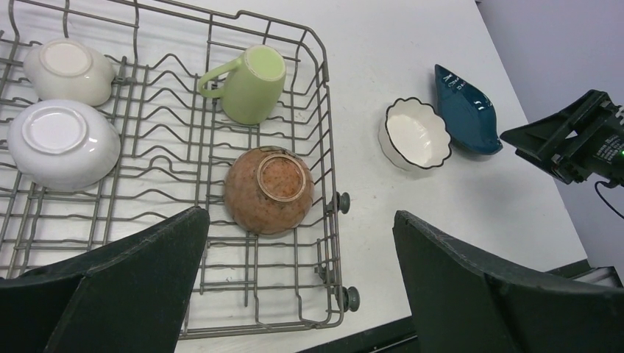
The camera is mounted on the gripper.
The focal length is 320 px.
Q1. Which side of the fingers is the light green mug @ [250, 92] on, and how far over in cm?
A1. left by 7.8

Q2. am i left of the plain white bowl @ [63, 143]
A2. No

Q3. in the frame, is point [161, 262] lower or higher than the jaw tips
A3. Lower

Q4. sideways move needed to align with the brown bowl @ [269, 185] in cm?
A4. left by 4.8

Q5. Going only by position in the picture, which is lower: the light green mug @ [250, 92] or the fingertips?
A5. The fingertips

